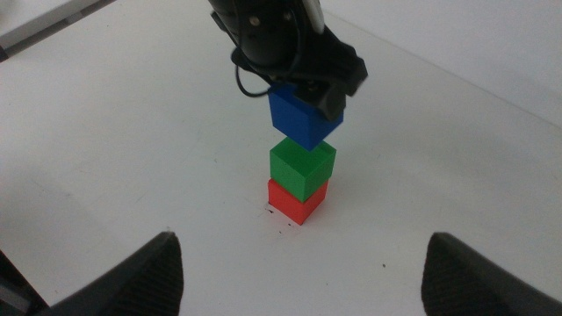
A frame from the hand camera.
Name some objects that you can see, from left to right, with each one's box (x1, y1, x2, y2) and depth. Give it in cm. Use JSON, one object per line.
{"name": "red cube", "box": [268, 179, 328, 225], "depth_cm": 45.5}
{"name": "green cube", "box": [270, 138, 336, 202], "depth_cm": 38.8}

